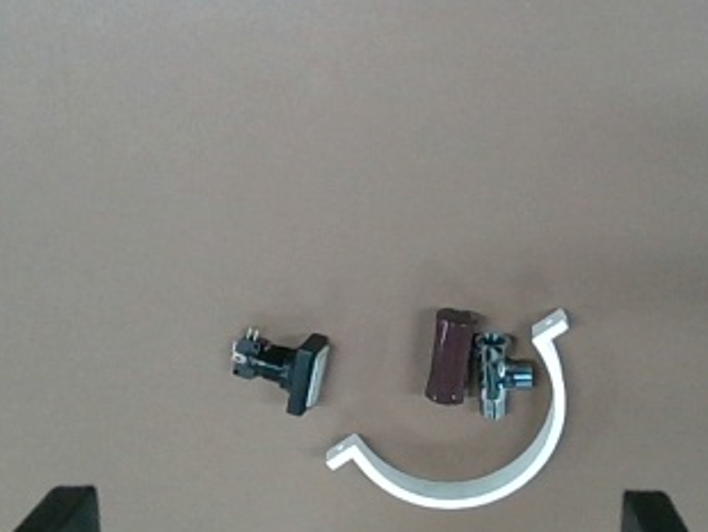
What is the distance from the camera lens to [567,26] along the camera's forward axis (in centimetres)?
55.7

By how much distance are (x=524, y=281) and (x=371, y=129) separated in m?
0.149

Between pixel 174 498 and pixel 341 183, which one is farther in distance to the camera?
pixel 174 498

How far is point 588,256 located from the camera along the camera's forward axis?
0.598 m

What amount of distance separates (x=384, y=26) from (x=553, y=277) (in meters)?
0.205

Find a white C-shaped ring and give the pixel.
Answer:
[476, 496]

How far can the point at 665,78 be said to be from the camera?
1.834ft

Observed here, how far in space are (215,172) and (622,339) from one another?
11.96 inches

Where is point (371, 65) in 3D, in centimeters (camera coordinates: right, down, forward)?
(1.2, -13.3, 57.7)

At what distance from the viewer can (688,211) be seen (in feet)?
1.908

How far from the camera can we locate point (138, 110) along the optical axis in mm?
603

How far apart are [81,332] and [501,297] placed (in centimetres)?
30.1

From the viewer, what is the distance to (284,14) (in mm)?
574

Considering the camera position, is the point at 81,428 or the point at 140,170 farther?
the point at 81,428

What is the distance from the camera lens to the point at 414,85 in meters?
0.578

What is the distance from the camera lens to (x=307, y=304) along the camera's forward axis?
2.064 feet

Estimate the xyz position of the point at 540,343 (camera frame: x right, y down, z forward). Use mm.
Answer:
(128, 53, 604)

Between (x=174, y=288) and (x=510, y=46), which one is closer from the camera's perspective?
(x=510, y=46)
